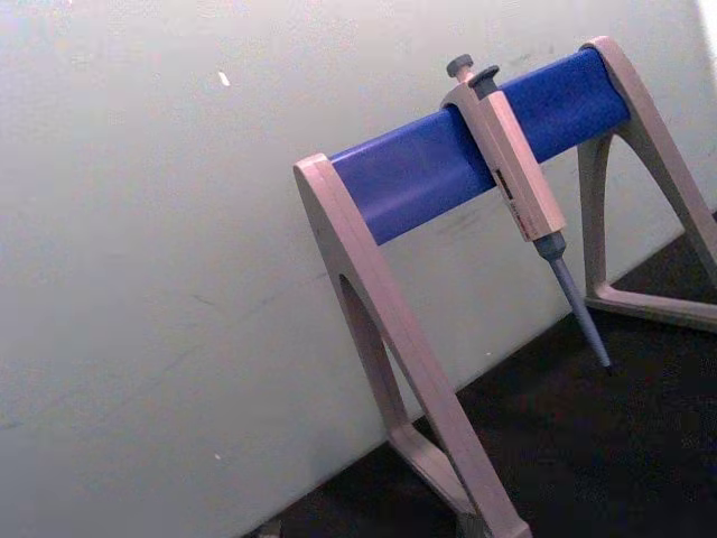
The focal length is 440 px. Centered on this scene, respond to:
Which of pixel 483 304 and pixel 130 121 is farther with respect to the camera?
pixel 483 304

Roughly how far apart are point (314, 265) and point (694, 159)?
0.456 metres

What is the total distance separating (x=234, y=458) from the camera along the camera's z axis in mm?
410

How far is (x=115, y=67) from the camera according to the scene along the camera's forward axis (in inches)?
12.19

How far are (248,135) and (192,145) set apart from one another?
0.043 meters

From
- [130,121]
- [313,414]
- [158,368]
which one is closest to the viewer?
[130,121]

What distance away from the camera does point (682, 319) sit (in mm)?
307

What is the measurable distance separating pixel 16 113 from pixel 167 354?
20.6 centimetres

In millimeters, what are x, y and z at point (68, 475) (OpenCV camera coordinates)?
(-243, 178, 365)

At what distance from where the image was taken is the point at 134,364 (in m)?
0.362

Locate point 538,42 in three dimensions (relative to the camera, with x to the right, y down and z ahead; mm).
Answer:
(169, -209, 416)

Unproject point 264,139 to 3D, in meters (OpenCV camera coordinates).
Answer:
(-0.077, -0.099, 0.355)

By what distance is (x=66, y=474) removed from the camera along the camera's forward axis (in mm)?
364

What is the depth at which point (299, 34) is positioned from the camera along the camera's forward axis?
34.4cm

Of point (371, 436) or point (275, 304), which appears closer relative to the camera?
point (275, 304)

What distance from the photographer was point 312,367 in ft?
1.356

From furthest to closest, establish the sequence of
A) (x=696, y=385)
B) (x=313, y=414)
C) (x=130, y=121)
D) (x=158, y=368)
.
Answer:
(x=313, y=414)
(x=158, y=368)
(x=130, y=121)
(x=696, y=385)

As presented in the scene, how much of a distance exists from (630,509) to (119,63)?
1.344 feet

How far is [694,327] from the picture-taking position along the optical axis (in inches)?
11.89

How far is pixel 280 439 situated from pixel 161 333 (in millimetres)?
152

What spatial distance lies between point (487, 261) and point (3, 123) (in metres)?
0.410

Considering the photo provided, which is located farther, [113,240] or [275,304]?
[275,304]

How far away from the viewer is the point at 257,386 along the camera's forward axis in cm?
40.1
